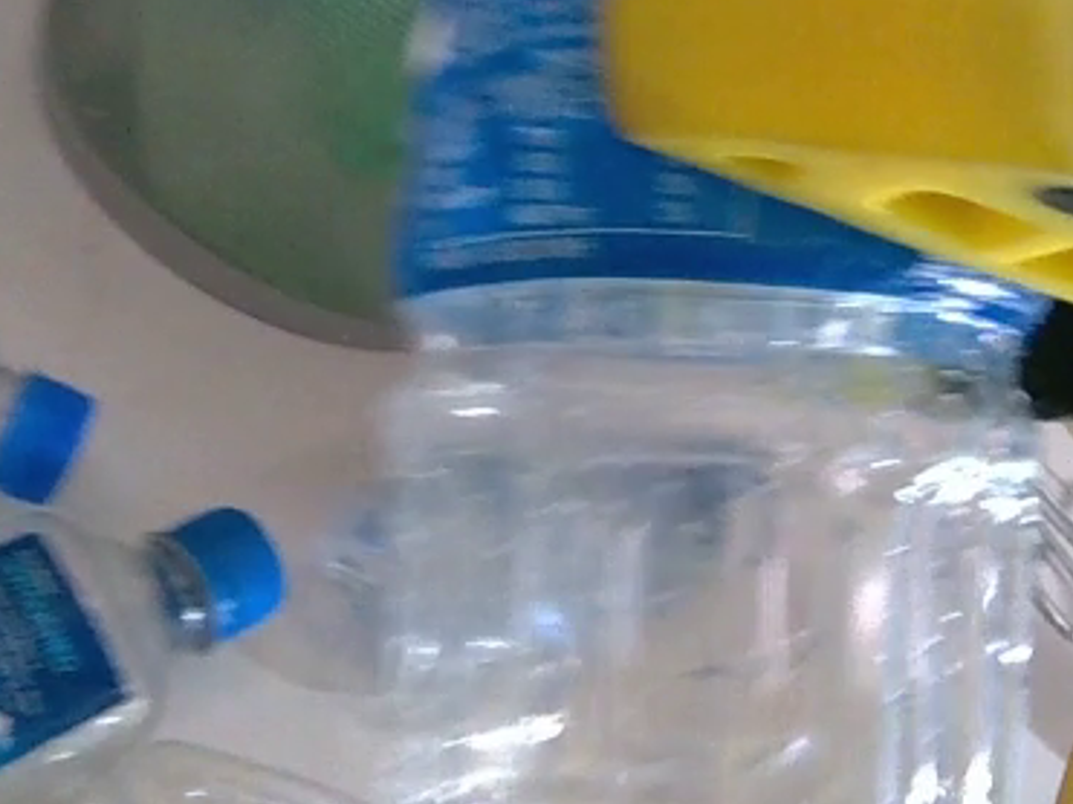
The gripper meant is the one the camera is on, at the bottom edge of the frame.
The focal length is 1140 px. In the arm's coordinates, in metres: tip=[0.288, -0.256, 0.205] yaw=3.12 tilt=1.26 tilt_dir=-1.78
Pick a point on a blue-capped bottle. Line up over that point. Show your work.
Blue-capped bottle: at (712, 443)
Where the gripper would land: below the image
Offset right in the image ~ 0.009 m
Offset up in the image ~ 0.023 m
Image right, in the arm's axes = (cos(yaw), sin(yaw)) = (cos(3.12), sin(3.12)) = (-1.000, 0.022)
Image up, in the arm's axes = (-sin(yaw), cos(yaw)) = (-0.022, -1.000)
Move = offset right * image right + offset up * image up = 0.009 * (-1.000, 0.022) + 0.023 * (-0.022, -1.000) = (-0.010, -0.023) m
Target = tip + move = (0.288, -0.256) + (-0.010, -0.023) = (0.278, -0.279) m
Length of the move = sqrt((-0.010)**2 + (-0.023)**2) = 0.025 m
Lined up already (within 0.02 m)? 0.025 >= 0.02, so no
